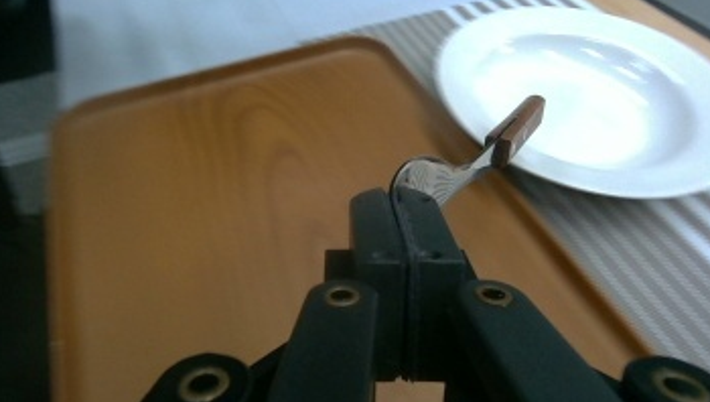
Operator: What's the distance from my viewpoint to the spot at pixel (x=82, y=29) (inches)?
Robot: 15.7 inches from the camera.
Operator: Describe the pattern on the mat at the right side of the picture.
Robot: Grey and white stripes
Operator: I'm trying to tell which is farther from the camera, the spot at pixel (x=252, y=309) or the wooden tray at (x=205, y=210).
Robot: I think the wooden tray at (x=205, y=210).
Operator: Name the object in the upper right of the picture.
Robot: It is a round white dish with a wide rim.
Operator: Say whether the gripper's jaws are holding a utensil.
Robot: Yes, they are.
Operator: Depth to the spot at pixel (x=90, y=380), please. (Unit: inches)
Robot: 8.3 inches, roughly.
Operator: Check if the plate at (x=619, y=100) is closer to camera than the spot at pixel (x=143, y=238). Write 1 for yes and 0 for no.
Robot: 0
